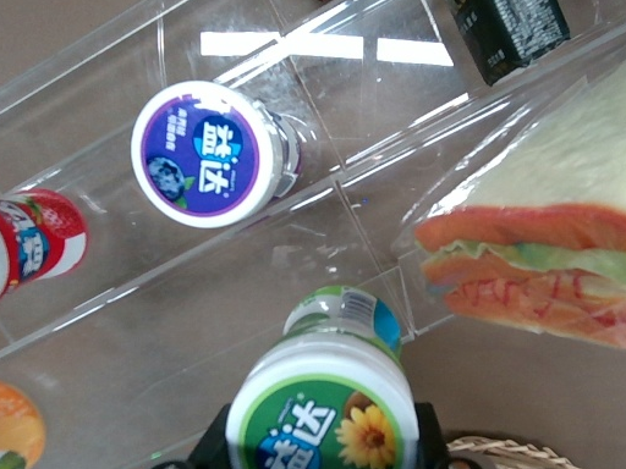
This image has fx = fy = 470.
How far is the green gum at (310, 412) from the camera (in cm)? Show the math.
Physical size ≈ 5.1 cm
Endpoints: (225, 429), (411, 394)
Apparent size = √((411 - 225)² + (429 - 394)²) = 189 px
Depth = focal length · physical size / apparent size = 470 · 5.1 / 189 = 12.7 cm
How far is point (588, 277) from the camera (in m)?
0.113
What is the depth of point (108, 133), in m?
0.342
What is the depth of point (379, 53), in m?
0.322
